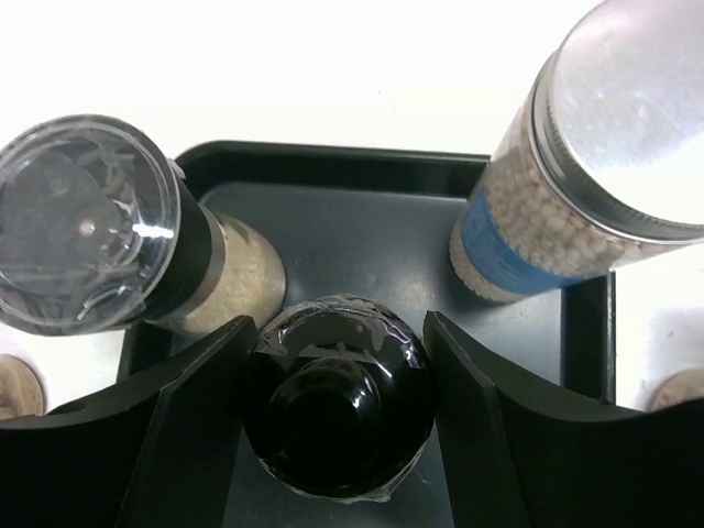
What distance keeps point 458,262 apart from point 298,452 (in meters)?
0.148

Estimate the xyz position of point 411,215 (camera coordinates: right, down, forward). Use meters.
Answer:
(0.033, -0.030, 0.245)

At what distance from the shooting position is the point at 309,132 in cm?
25.9

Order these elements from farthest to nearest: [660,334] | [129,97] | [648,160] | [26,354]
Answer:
[129,97] → [26,354] → [660,334] → [648,160]

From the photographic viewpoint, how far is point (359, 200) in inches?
9.79

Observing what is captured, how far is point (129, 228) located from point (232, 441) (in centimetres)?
6.5

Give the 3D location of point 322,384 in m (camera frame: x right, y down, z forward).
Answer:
(-0.007, 0.025, 0.093)

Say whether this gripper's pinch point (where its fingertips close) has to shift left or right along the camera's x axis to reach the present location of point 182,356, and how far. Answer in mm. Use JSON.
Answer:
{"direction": "left", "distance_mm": 37}

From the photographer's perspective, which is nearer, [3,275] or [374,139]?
[3,275]

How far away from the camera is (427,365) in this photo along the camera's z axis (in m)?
0.128

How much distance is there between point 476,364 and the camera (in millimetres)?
96

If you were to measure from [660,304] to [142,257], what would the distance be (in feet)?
0.808

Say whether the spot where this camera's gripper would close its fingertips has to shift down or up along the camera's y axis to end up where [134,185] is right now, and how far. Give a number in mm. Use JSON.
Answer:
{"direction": "up", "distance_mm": 41}

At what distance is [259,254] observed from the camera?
8.09 inches

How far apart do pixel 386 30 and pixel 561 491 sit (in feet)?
0.906

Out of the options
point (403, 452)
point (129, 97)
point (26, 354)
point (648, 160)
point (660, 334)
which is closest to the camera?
point (648, 160)

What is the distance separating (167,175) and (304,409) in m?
0.073

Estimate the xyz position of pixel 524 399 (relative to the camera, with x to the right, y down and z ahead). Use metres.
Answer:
(0.029, 0.023, 0.074)

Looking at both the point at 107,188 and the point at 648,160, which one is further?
the point at 107,188

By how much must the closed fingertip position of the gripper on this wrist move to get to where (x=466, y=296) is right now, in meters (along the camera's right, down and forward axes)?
(0.066, -0.004, 0.085)

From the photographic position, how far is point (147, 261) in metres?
0.113

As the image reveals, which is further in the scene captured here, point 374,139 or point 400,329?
point 374,139

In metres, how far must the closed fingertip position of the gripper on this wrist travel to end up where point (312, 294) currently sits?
0.094

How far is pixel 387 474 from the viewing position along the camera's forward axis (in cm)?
10.9

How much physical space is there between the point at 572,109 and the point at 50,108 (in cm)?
31.3

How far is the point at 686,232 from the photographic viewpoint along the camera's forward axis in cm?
9.2

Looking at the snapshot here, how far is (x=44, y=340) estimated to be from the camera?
0.815ft
